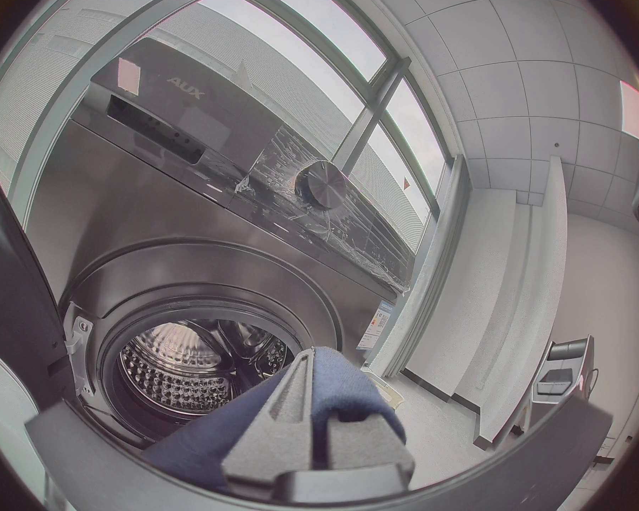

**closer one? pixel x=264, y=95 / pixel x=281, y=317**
Pixel x=281, y=317

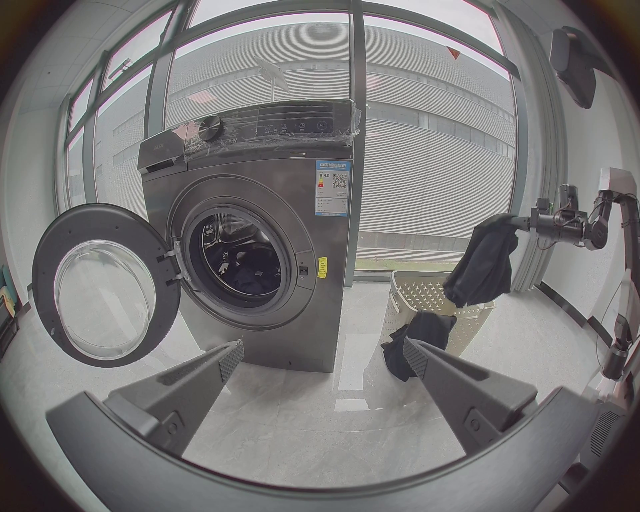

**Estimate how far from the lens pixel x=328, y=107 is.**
0.264 metres

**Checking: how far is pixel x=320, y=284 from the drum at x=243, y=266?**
0.357 metres

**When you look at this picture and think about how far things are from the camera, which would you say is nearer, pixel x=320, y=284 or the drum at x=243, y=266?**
Pixel x=320, y=284

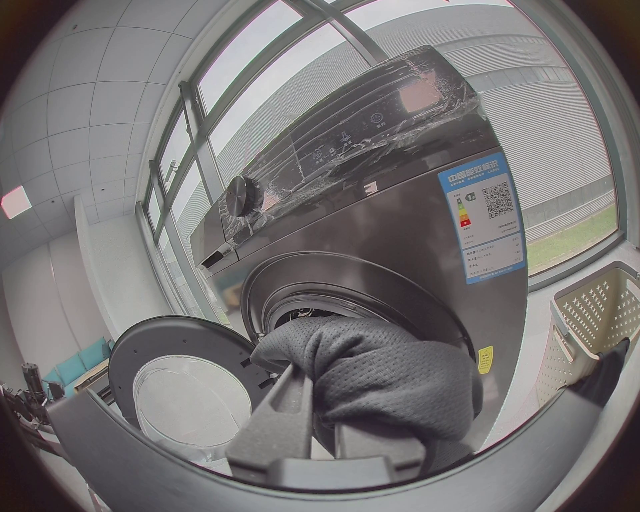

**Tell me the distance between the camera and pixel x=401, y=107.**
0.111 metres

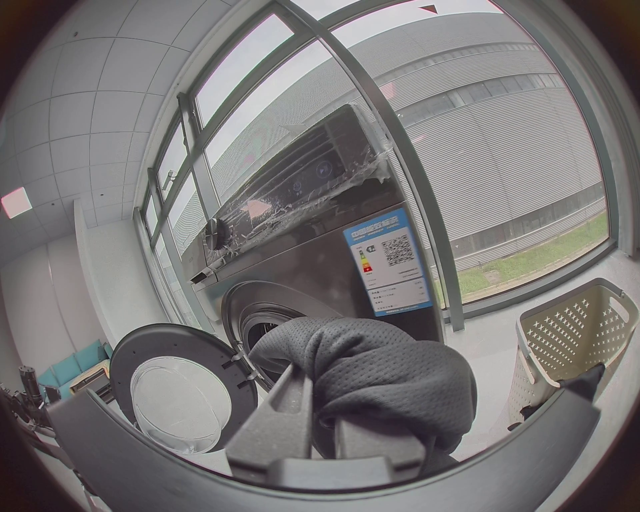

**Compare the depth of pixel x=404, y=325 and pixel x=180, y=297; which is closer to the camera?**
Pixel x=404, y=325

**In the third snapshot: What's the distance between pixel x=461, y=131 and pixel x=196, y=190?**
2.115 metres

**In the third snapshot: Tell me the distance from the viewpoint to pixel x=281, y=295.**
0.282 metres

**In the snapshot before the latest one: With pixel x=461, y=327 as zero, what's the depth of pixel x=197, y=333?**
0.146 metres

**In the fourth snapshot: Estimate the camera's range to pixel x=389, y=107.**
0.588 metres

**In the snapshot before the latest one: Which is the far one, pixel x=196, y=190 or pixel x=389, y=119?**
Pixel x=196, y=190

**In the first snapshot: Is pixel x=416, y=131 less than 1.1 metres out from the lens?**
No

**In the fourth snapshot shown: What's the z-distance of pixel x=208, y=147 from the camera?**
1.323 metres

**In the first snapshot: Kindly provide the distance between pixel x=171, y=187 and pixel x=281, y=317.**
0.197 metres

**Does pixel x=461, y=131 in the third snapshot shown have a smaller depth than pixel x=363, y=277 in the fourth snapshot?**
Yes

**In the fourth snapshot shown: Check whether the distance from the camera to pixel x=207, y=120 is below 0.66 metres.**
No

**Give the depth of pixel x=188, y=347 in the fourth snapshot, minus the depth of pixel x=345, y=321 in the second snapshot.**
-0.531 metres

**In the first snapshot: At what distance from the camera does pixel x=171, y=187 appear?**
0.133 metres

